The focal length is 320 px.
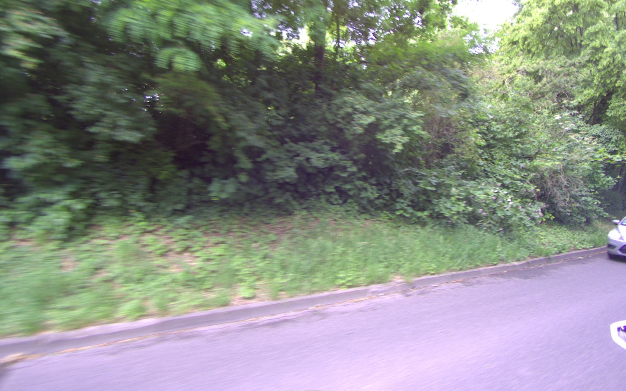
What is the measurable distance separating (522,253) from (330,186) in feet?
16.3

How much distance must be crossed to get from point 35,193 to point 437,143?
11.3 meters

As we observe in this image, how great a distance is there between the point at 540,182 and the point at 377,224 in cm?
819

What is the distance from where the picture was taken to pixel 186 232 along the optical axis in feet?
17.8

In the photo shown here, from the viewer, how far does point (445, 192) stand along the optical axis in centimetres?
850

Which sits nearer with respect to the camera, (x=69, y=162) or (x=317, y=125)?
(x=69, y=162)

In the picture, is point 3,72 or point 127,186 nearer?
point 3,72

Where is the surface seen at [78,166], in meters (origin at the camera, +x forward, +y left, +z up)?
(5.42, 4.00, 0.52)

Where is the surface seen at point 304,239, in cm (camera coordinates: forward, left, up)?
(592, 20, -74)

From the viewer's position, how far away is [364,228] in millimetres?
6968

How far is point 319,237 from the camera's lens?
244 inches

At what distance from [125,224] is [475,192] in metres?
7.80

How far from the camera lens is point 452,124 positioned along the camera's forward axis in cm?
1132

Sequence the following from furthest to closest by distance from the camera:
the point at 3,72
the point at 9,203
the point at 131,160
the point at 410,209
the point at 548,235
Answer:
the point at 548,235
the point at 410,209
the point at 131,160
the point at 9,203
the point at 3,72

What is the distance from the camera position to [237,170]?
6806 millimetres

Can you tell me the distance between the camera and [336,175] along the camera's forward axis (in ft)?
27.1

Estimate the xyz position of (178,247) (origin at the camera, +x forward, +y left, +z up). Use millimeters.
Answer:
(5105, 2181, -755)

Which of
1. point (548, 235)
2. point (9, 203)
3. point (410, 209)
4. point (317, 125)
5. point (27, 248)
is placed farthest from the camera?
point (548, 235)

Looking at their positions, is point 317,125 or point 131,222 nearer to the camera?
point 131,222

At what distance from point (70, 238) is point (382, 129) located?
19.1ft

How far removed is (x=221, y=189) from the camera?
20.4 ft

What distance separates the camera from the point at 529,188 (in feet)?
32.5

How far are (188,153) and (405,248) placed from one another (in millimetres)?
5080
